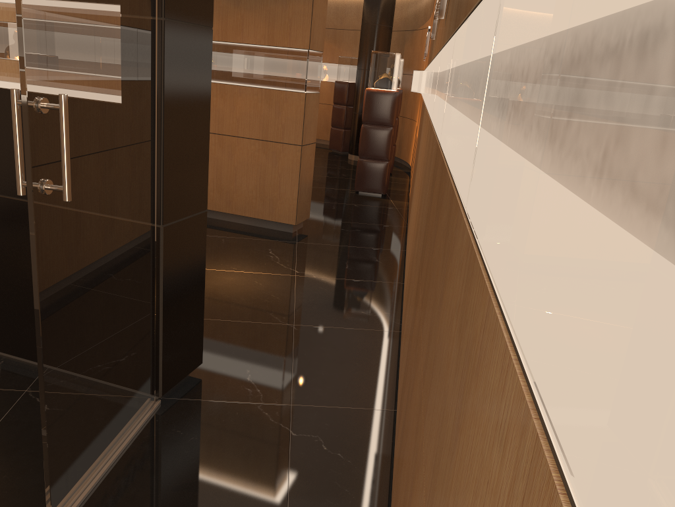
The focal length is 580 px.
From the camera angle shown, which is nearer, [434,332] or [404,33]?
[434,332]

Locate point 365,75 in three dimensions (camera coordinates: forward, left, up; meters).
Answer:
(11.39, -0.55, 3.46)

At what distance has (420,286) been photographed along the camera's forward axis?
2.18 m

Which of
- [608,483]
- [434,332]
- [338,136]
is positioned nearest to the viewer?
[608,483]

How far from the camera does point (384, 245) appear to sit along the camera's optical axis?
612cm

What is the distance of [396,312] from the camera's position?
4390 mm

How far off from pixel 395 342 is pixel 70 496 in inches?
86.9

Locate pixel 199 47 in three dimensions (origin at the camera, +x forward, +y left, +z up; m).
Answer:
(2.67, 0.63, 0.94)

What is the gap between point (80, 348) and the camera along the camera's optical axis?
212 cm

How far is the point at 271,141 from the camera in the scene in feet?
19.6

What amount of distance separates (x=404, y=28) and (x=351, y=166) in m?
3.20

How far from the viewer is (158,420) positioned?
281cm

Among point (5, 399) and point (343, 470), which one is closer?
point (343, 470)

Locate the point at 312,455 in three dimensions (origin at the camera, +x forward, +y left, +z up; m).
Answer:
(2.66, 0.12, -0.92)

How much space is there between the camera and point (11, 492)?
227 centimetres

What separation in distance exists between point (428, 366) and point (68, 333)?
131 centimetres

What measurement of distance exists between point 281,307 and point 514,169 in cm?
371

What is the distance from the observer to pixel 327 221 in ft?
22.5

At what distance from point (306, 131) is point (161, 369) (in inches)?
141

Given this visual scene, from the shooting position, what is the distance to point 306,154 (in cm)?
604

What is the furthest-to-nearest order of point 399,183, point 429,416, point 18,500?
1. point 399,183
2. point 18,500
3. point 429,416

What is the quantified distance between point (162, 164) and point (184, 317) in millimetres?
827

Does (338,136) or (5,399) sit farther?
(338,136)
